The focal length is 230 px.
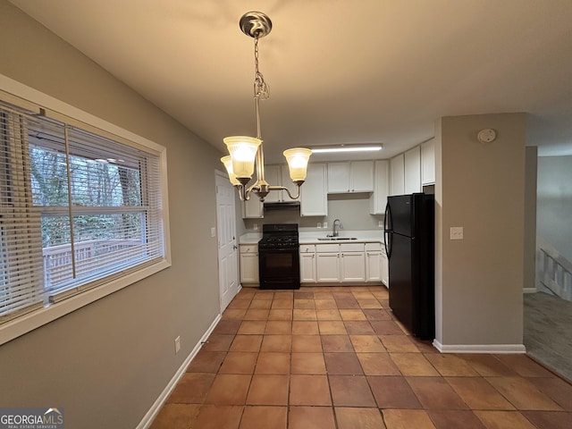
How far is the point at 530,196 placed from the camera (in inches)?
141

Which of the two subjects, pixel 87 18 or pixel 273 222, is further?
pixel 273 222

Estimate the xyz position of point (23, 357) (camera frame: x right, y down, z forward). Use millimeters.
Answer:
(-1049, 574, 930)

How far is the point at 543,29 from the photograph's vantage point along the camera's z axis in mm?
1138

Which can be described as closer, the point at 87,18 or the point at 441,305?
the point at 87,18

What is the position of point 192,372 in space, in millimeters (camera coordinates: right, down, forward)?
(-872, 1472, 2170)

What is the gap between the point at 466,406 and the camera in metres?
1.74

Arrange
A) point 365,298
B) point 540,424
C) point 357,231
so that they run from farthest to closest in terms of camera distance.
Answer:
point 357,231, point 365,298, point 540,424

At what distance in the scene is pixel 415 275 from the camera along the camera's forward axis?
2.57 metres

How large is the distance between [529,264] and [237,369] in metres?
4.71

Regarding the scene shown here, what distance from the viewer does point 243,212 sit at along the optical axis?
4691mm

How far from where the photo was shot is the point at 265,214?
488 centimetres

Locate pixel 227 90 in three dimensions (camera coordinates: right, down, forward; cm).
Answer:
(-42, -89, 167)

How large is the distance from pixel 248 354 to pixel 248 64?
2.56 metres

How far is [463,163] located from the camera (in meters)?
2.29

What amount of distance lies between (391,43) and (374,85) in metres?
0.44

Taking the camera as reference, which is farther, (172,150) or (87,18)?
(172,150)

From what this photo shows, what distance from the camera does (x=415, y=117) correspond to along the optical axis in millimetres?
2301

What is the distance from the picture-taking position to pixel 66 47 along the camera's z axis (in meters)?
1.15

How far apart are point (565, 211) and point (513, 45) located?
4.76 meters

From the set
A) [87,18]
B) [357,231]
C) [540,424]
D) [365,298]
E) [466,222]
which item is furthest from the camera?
[357,231]

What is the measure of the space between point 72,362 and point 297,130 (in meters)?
2.48

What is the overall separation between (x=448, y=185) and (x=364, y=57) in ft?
5.40
